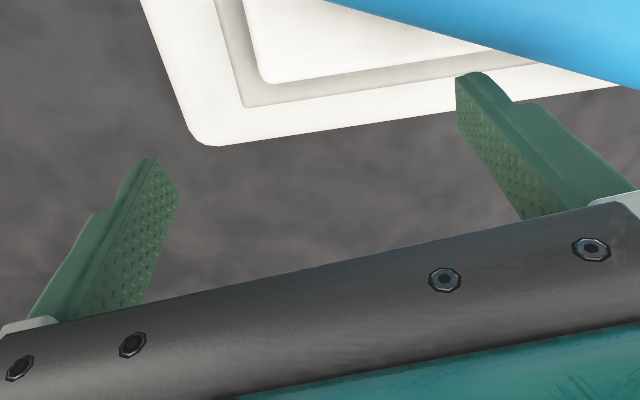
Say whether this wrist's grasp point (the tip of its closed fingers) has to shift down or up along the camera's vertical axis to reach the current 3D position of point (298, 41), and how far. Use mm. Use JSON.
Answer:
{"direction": "up", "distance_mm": 41}

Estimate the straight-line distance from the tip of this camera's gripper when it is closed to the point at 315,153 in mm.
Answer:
88

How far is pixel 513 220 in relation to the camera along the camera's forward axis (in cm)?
28.0

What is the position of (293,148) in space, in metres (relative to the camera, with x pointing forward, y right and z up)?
(0.235, -0.016, 0.030)

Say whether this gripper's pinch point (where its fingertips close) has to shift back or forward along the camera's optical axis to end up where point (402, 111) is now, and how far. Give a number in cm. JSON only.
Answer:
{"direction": "forward", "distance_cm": 4.5}

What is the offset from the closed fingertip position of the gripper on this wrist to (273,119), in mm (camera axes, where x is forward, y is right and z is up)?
(42, -17, 16)

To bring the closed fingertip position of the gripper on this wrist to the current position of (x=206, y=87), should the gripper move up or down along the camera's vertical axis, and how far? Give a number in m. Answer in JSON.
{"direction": "up", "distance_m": 0.029}

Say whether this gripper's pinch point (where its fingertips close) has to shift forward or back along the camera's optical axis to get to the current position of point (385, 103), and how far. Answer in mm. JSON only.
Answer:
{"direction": "forward", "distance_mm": 40}

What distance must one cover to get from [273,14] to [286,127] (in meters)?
0.056

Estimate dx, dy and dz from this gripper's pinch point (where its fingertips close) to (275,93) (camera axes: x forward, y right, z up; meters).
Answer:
(0.032, -0.015, 0.026)

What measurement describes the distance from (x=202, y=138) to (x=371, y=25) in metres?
0.097

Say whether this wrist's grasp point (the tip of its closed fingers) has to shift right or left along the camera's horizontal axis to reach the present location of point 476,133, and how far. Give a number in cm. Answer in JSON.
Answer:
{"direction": "right", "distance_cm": 5.5}

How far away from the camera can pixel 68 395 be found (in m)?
0.061

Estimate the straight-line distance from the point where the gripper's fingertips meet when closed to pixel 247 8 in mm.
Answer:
56

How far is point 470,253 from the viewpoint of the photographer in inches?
2.44

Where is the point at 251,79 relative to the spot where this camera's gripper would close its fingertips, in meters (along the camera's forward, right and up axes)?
(0.028, -0.025, 0.031)

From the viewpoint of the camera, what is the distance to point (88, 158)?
0.760 feet

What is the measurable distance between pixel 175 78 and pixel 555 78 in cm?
17.6

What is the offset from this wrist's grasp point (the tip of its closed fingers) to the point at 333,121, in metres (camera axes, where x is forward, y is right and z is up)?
(0.046, 0.012, 0.016)

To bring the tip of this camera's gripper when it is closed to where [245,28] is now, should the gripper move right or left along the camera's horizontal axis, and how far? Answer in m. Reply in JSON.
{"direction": "left", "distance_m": 0.026}
